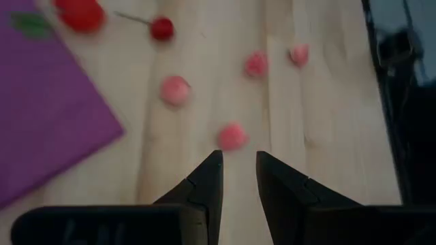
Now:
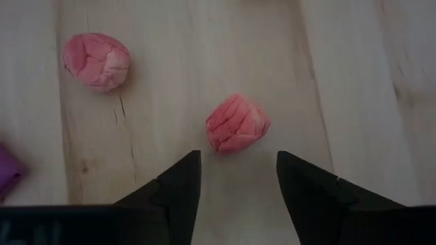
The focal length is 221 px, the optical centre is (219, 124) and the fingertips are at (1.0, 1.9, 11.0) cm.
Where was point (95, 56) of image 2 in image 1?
[179, 87]
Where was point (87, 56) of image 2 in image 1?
[175, 85]
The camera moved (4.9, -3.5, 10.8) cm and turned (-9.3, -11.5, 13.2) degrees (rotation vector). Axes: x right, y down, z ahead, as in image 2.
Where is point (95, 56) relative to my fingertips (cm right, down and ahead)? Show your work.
In image 1: (179, 87)
Lens distortion: small
With the camera's turn undone = (179, 87) rotated by (9.3, 11.5, -13.2) degrees = (211, 55)
Parallax in x = 211 − 95 = 116 px
Pixels from centre = 211 − 219 = -8 px
Depth = (focal length × move right − pixels from centre × move ahead) ÷ parallax = (221 × 4.9 − (-8) × 10.8) ÷ 116 = (1082.9 − (-86.4)) ÷ 116 = 1169.3 ÷ 116 = 10.1 cm
Right of the camera ≈ -5.8 cm
Down from the camera ≈ -3.2 cm
From the fingertips = (right, down, depth) − fingertips = (-5.8, -3.2, 10.1) − (1.0, 1.9, 11.0) = (-6.8, -5.1, -0.9) cm
Would closing now pinch that exact spot? no
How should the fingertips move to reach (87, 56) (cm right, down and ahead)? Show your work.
In image 1: (175, 85)
Lens distortion: small
With the camera's turn undone = (175, 85) rotated by (9.3, 11.5, -13.2) degrees = (207, 55)
Parallax in x = 207 − 87 = 120 px
Pixels from centre = 207 − 219 = -12 px
Depth = (focal length × move right − pixels from centre × move ahead) ÷ parallax = (221 × 4.9 − (-12) × 10.8) ÷ 120 = (1082.9 − (-129.6)) ÷ 120 = 1212.5 ÷ 120 = 10.1 cm
Right of the camera = (x − centre x) × depth ÷ focal length = (87 − 219) × 10.1 ÷ 221 = -6.0 cm
Down from the camera = (y − centre y) × depth ÷ focal length = (56 − 124) × 10.1 ÷ 221 = -3.1 cm
From the fingertips = (right, down, depth) − fingertips = (-6.0, -3.1, 10.1) − (1.0, 1.9, 11.0) = (-7.0, -5.0, -0.9) cm
Would closing now pinch that exact spot? no
